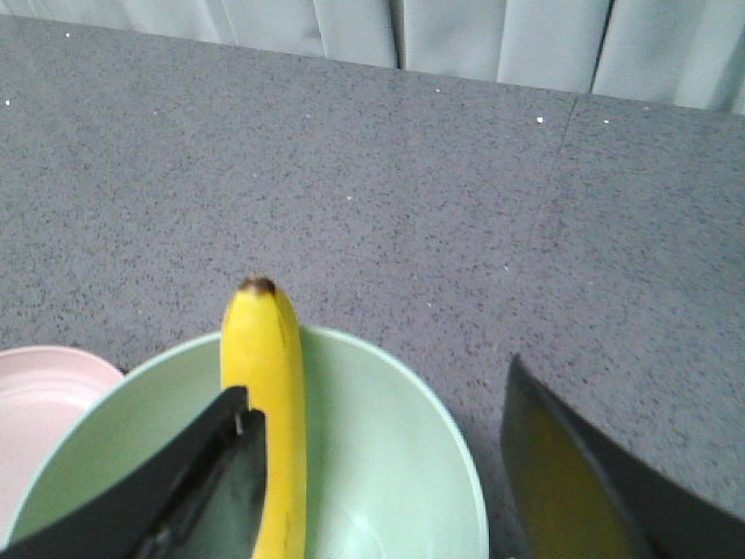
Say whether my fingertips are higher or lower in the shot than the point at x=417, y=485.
Higher.
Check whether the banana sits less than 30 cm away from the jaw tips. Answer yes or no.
Yes.
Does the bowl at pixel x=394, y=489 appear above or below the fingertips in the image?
Below.
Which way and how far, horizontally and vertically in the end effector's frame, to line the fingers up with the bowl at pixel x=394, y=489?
0.9 cm right, 14.8 cm down.
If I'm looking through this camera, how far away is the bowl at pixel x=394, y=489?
30.6 cm.
